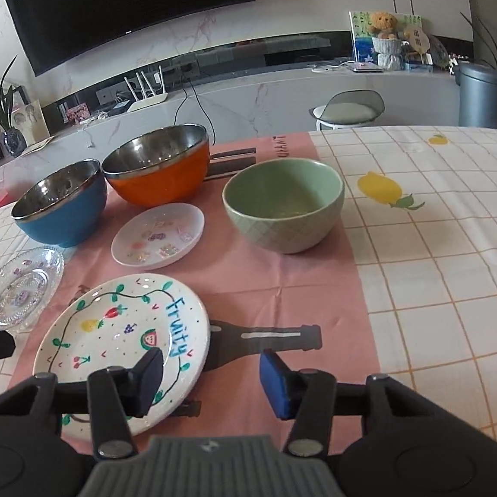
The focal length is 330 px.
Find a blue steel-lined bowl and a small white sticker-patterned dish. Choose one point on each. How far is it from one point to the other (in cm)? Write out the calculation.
Blue steel-lined bowl: at (61, 208), depth ~ 30.9 cm
Small white sticker-patterned dish: at (159, 240), depth ~ 31.8 cm
Offset in the image plane ~ 11.1 cm
Depth offset = 31.8 - 30.9 = 0.9 cm
Straight-line distance = sqrt(offset in the image plane**2 + depth offset**2) = sqrt(11.1**2 + 0.9**2) = 11.1 cm
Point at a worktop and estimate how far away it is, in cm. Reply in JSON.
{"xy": [454, 255], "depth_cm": 21.0}
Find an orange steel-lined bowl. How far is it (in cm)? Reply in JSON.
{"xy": [159, 169], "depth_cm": 29.9}
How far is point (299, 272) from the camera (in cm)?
24.4
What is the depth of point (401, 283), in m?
0.210
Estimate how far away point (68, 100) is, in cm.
152.2
